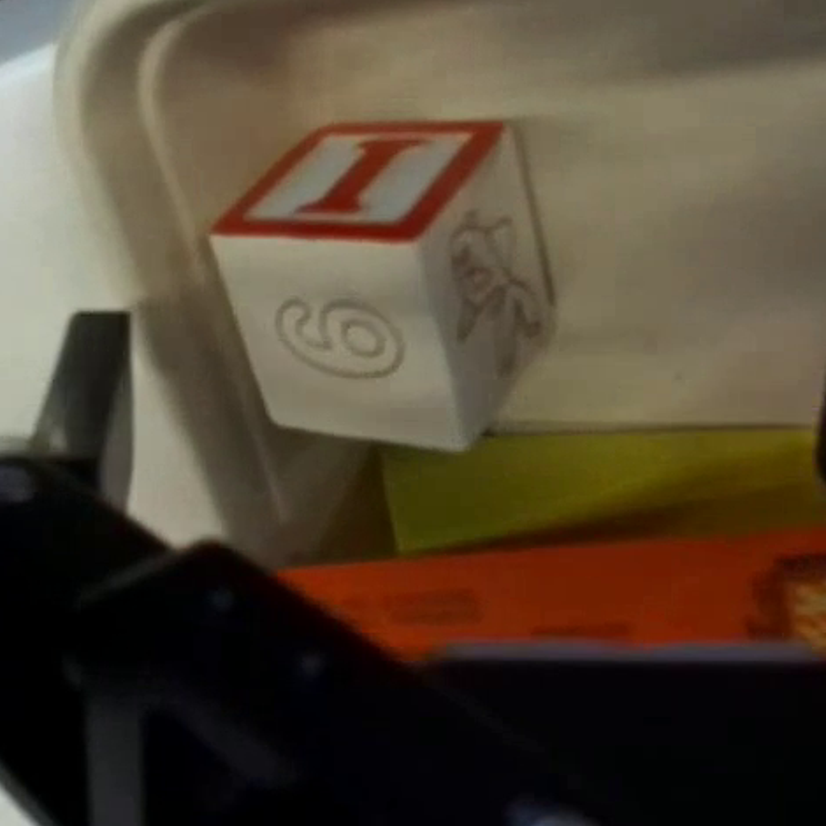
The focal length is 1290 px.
- gripper opening for the white cube near (373, 239): 39 mm
